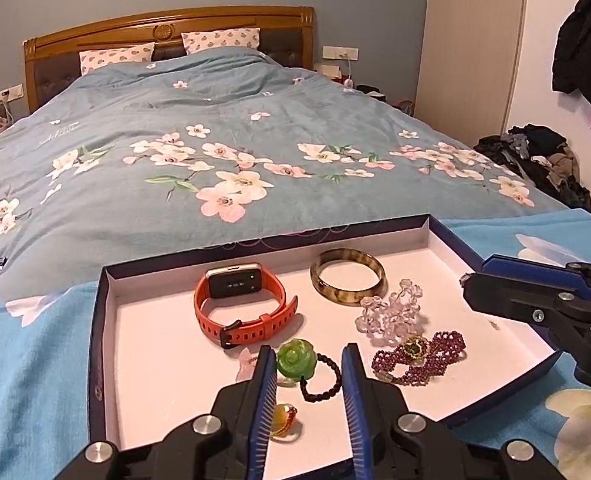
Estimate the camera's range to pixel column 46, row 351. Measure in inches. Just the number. 8.1
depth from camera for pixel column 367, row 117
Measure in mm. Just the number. 1128
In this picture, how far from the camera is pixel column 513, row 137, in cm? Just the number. 145.8
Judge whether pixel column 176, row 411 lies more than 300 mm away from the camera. No
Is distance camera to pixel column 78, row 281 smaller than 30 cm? No
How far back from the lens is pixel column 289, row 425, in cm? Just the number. 17.7
